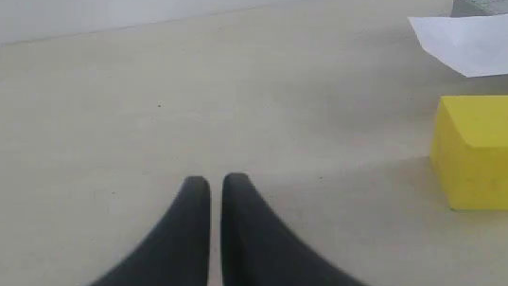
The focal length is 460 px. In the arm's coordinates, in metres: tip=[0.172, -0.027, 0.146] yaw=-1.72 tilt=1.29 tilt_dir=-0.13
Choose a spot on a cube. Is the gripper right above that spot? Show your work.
Cube: pixel (479, 150)
Where the gripper would land: below the image
Error right in the image ~ 0.165 m
Error up in the image ~ 0.155 m
Image right, in the arm's axes = (cos(yaw), sin(yaw)) = (cos(-1.72), sin(-1.72)) = (-0.149, -0.989)
Image up, in the arm's axes = (-sin(yaw), cos(yaw)) = (0.989, -0.149)
Move = error right * image right + error up * image up = 0.165 * (-0.149, -0.989) + 0.155 * (0.989, -0.149) = (0.129, -0.186) m
New position = tip + move = (0.172, -0.027) + (0.129, -0.186) = (0.301, -0.213) m
Length of the move = sqrt(0.129**2 + (-0.186)**2) = 0.226 m
Lined up (within 0.02 m)? 0.226 >= 0.02, so no
